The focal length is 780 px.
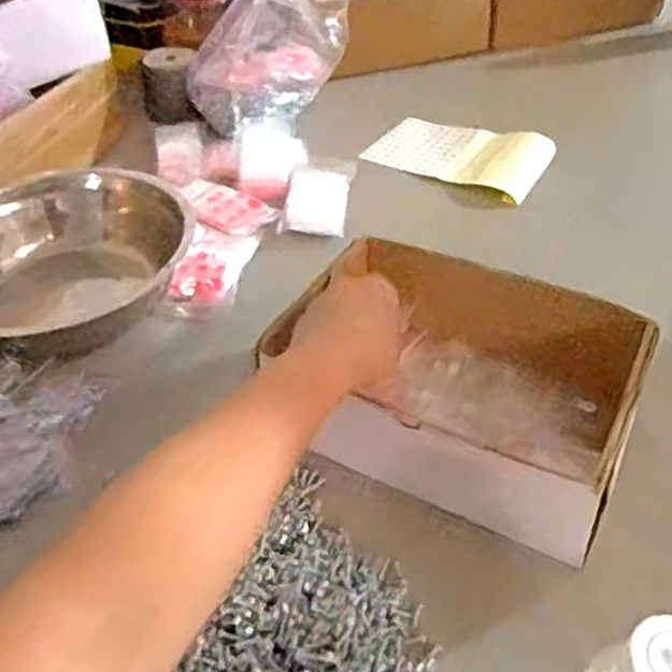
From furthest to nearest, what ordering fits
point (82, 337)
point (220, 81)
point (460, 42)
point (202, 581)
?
1. point (460, 42)
2. point (220, 81)
3. point (82, 337)
4. point (202, 581)

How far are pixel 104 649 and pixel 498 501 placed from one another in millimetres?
312

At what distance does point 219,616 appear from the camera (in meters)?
0.475

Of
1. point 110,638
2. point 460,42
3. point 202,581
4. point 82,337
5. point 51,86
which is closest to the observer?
point 110,638

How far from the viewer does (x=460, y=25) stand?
1.168 metres

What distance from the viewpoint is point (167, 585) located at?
34.7 centimetres

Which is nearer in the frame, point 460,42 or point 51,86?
point 51,86

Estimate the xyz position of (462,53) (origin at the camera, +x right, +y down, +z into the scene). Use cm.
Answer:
(20.6, -46.0, 120.4)

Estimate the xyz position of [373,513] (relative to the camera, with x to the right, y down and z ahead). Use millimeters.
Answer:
(28, 123, 578)

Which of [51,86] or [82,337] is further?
[51,86]

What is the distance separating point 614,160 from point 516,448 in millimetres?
988

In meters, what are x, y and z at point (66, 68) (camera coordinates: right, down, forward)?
(-0.308, -0.307, 0.859)

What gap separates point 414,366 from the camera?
0.663 m

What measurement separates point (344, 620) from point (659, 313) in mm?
401

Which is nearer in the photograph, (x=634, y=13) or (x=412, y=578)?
(x=412, y=578)

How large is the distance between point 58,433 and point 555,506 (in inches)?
14.93

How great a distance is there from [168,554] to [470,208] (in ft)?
1.956

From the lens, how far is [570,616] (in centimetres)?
51.4

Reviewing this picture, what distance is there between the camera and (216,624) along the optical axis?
1.556 ft

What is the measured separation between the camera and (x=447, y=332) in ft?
2.200

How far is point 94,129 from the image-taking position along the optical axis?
934 millimetres

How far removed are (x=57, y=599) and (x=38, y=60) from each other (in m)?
0.677

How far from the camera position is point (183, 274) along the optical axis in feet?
2.470
